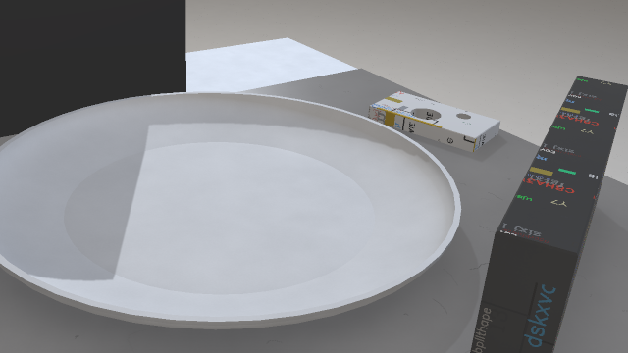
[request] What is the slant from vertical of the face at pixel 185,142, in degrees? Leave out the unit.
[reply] 83
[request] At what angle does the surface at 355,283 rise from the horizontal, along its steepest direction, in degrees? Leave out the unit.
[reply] 15
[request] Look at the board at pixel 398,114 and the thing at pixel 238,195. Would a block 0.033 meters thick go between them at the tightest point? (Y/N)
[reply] Y.
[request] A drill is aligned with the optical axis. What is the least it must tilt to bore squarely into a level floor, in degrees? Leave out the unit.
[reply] 63
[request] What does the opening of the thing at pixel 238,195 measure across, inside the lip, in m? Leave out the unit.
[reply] 0.266
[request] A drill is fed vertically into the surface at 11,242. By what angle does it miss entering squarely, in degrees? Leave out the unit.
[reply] 21
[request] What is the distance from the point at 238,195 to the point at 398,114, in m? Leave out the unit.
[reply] 0.169
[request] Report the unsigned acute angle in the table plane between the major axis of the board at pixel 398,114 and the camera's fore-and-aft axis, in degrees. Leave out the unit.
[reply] 57
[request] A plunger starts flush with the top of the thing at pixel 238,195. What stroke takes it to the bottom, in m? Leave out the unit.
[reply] 0.020
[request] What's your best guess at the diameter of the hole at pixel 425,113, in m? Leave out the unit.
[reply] 0.024
